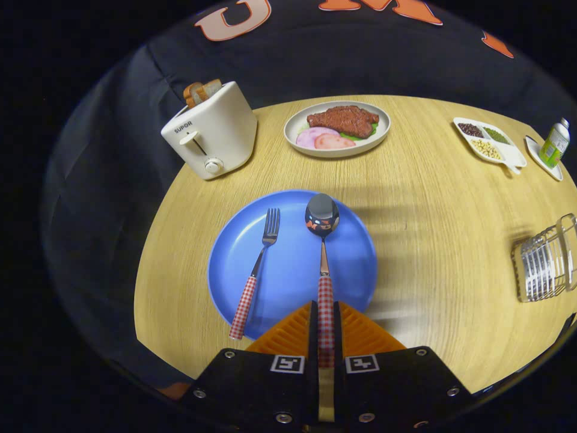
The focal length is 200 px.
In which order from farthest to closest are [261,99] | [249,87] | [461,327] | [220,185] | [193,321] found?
[261,99]
[249,87]
[220,185]
[193,321]
[461,327]

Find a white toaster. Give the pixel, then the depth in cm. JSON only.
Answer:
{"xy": [212, 131], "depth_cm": 28.8}

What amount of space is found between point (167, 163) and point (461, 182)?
936mm

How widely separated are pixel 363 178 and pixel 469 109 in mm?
481

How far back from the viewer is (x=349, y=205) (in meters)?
0.258

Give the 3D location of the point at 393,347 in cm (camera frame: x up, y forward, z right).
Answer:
(-7.5, 6.5, 4.8)

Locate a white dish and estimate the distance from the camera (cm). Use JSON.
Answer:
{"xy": [336, 127], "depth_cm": 33.2}

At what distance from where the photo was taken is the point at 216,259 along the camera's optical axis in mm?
251

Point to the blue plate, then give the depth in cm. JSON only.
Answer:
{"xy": [351, 252], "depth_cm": 20.9}

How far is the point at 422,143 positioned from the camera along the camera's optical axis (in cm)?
27.3

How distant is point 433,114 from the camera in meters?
0.309

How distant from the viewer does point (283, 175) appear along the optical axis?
1.093ft

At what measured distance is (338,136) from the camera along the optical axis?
1.064 ft

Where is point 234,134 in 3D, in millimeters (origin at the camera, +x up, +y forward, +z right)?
(169, 320, -105)

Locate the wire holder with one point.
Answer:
[549,258]

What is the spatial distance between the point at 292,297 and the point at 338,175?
0.214 metres

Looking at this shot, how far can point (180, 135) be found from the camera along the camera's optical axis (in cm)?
27.4

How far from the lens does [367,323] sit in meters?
0.096

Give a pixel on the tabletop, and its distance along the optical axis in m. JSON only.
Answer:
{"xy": [429, 198], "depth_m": 0.219}

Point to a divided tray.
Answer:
[490,142]

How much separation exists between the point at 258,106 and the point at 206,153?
514 mm

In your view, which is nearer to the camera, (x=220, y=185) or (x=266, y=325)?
(x=266, y=325)

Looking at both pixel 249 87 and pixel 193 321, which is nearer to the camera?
pixel 193 321
